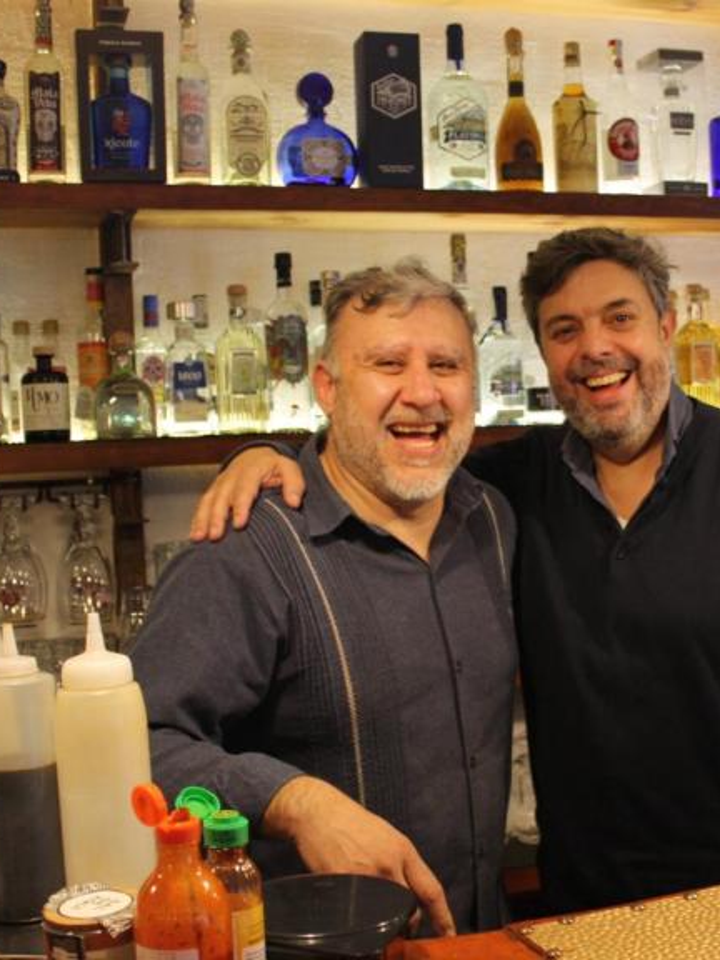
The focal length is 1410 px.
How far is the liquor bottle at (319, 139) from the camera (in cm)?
270.7
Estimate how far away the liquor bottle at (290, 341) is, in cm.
280.5
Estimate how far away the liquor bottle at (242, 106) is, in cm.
269.7
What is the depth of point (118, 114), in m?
2.512
